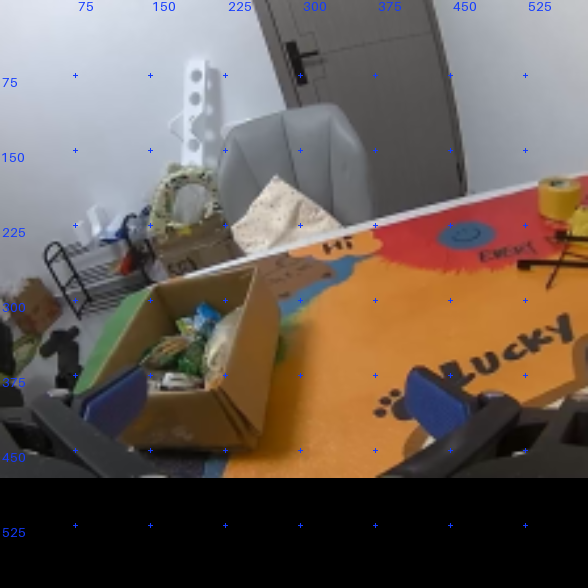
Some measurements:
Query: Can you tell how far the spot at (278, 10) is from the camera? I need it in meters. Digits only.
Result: 1.82
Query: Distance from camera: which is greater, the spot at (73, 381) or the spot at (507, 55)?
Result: spot at (73, 381)
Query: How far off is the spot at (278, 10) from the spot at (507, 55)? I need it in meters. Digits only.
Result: 1.12
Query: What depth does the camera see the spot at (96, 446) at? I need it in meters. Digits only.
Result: 0.06
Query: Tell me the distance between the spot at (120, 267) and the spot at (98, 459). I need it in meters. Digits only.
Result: 2.34
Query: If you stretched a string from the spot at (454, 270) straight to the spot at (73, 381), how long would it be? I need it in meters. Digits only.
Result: 1.77
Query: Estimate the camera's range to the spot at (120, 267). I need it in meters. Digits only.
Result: 2.19
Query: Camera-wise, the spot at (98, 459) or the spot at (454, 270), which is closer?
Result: spot at (98, 459)
